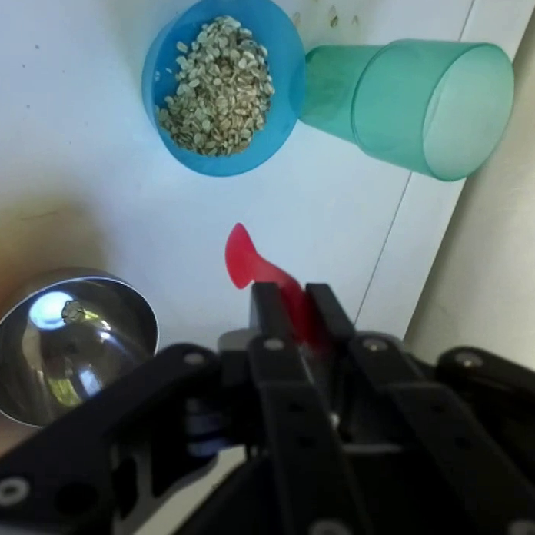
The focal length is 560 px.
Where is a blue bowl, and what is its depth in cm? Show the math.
Position in the image: (262, 17)
Opposite edges: (186, 11), (271, 155)
Apparent span = √((271 - 186)² + (155 - 11)²) = 167 px
Real span ≈ 11.4 cm
Depth = focal length · real span / apparent span = 560 · 11.4 / 167 = 38.2 cm
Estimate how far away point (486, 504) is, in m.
0.074
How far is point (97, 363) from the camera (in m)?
0.406
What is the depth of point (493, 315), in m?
0.640
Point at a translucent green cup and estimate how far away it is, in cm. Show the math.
Position in the image: (409, 98)
Opposite edges: (304, 102), (509, 114)
Apparent span = √((509 - 304)² + (114 - 102)²) = 205 px
Real span ≈ 13.7 cm
Depth = focal length · real span / apparent span = 560 · 13.7 / 205 = 37.4 cm
